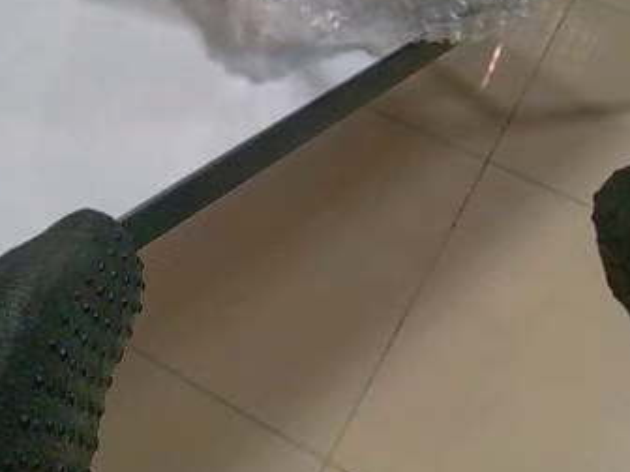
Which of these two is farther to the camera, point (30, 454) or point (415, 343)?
point (415, 343)

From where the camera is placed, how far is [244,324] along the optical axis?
877mm

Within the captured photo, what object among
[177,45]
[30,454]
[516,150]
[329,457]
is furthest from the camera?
[516,150]

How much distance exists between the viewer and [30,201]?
17.9cm

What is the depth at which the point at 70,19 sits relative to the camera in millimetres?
212

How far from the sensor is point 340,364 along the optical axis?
87.0cm

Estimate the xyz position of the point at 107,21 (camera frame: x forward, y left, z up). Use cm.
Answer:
(21.3, 5.9, 6.1)

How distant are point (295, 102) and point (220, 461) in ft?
2.211

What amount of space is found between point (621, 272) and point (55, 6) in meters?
0.179

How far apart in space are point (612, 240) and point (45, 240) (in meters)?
0.067

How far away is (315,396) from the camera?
85.2 cm

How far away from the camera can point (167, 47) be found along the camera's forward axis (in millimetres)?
211

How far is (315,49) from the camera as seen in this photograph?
0.712 ft

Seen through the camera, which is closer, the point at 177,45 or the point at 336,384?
the point at 177,45

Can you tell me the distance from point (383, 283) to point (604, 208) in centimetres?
82.6

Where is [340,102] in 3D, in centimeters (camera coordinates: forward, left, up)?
(21.5, -0.7, 3.8)

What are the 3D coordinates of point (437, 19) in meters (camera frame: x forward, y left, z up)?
(0.220, -0.036, 0.064)

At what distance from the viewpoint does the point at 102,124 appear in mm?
194

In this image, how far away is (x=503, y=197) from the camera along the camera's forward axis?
0.999 meters

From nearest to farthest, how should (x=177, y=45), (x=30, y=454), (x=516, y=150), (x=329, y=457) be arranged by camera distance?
(x=30, y=454), (x=177, y=45), (x=329, y=457), (x=516, y=150)

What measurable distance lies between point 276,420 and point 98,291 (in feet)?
2.543

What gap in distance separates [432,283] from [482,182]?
0.173 meters

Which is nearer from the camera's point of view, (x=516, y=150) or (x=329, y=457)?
(x=329, y=457)
